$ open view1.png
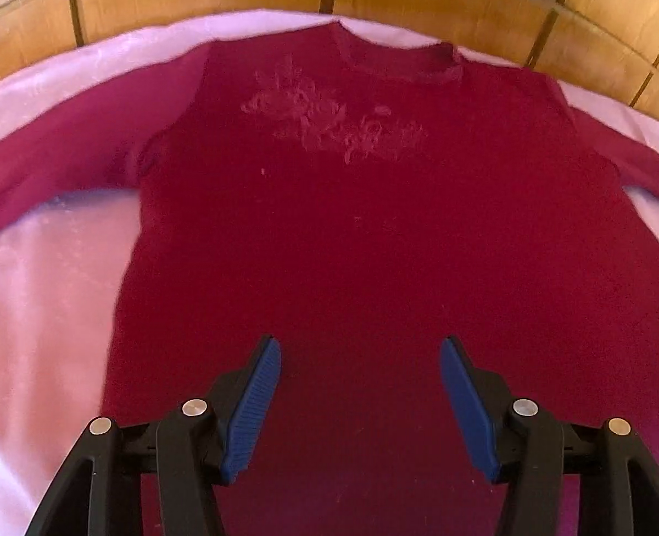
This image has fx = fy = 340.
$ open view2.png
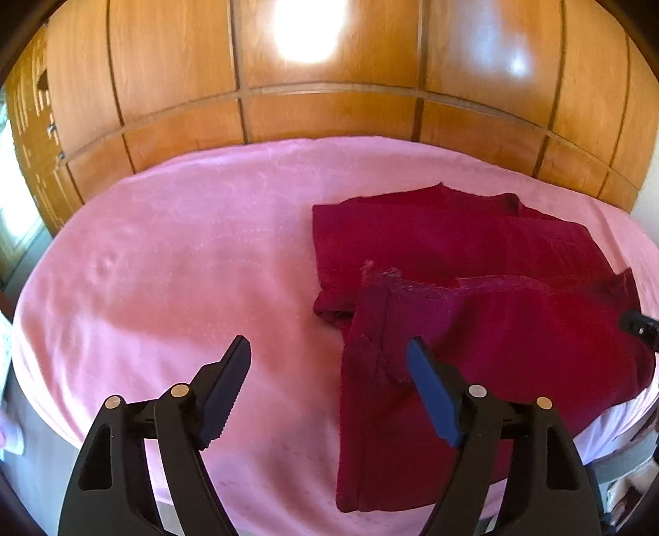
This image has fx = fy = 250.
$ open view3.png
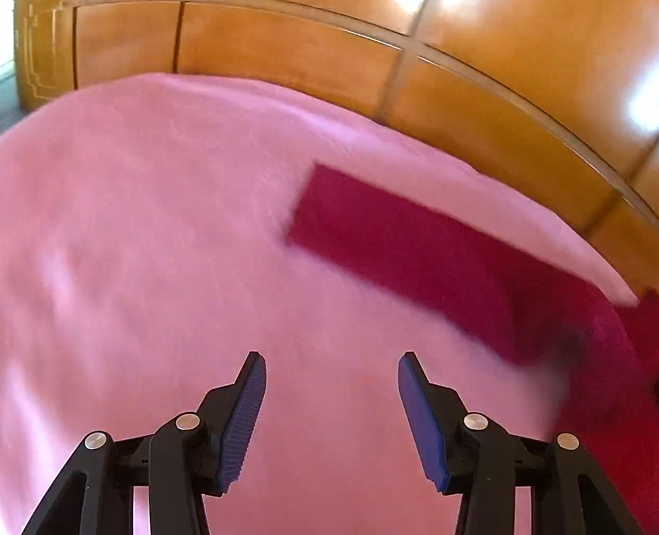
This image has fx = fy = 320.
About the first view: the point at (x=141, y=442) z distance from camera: 2.7 in.
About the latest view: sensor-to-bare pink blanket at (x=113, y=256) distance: 7.0 in.
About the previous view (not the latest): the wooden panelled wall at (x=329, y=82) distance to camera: 17.1 in.
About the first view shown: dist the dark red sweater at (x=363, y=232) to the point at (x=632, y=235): 9.1 in.
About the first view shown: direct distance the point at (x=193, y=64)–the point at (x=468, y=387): 11.4 in.
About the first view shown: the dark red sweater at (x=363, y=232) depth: 6.7 in.
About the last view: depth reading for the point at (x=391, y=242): 10.1 in.
